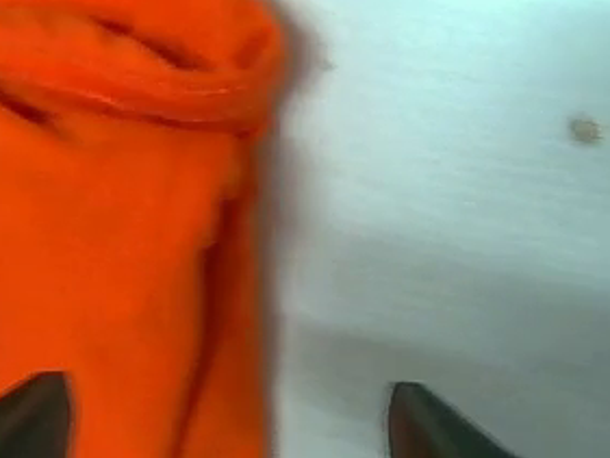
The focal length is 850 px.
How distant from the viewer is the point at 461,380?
18.9cm

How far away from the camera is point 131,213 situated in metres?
0.187

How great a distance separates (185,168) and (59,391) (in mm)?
62

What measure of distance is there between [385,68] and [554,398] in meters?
0.078

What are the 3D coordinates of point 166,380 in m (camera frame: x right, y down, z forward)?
(-0.033, 0.036, 0.197)

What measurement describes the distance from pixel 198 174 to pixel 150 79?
24 mm

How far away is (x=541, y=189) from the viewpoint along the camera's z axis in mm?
172

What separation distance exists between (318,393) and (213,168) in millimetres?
63

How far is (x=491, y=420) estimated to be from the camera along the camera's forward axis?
0.188 meters

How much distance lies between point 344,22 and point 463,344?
0.073 metres

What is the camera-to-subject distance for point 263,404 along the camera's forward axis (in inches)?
8.48

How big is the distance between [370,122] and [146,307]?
6.4cm

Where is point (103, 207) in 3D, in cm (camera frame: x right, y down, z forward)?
(-4.5, -0.5, 19.0)

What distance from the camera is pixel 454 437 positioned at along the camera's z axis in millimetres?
112

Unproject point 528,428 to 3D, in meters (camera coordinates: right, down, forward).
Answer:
(0.049, 0.044, 0.185)

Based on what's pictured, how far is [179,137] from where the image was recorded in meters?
0.187

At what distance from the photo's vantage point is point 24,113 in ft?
0.667

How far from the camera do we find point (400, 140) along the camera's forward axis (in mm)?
183
